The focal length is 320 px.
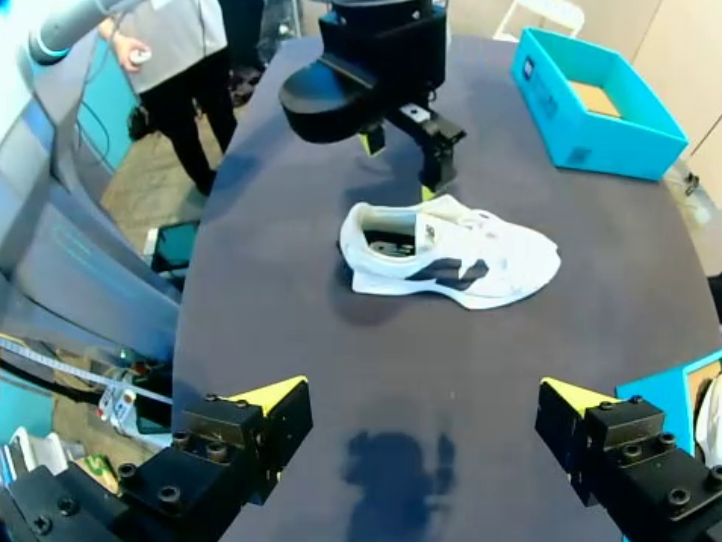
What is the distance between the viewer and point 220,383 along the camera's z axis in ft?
1.298

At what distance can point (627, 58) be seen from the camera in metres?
1.340

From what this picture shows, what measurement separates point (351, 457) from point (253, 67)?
2.527 metres

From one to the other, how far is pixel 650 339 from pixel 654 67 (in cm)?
239.6

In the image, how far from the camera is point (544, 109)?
0.503 metres

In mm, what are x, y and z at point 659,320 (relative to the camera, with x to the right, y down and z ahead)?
(482, 86, 349)

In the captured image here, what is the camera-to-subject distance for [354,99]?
0.552ft

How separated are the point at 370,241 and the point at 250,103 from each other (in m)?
0.518

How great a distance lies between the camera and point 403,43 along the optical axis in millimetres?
152

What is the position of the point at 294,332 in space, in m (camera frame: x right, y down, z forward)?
(-0.091, 0.081, 0.416)

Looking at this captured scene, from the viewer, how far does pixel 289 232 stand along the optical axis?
48.3 cm

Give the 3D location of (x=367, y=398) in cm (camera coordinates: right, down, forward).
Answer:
(0.3, 15.7, 37.1)

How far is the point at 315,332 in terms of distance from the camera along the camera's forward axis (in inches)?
16.28

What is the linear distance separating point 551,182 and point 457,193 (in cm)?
18.5

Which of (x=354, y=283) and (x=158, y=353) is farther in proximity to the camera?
(x=158, y=353)

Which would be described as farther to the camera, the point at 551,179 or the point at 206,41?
the point at 206,41

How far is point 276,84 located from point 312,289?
56.3 centimetres

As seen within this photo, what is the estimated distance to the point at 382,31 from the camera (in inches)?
5.63

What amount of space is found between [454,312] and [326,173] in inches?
12.32

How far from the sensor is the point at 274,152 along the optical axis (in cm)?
56.5

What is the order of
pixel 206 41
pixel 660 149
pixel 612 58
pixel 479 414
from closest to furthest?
pixel 479 414 < pixel 660 149 < pixel 612 58 < pixel 206 41

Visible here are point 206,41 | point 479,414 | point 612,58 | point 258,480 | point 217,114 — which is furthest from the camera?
point 217,114

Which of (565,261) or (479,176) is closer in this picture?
(565,261)
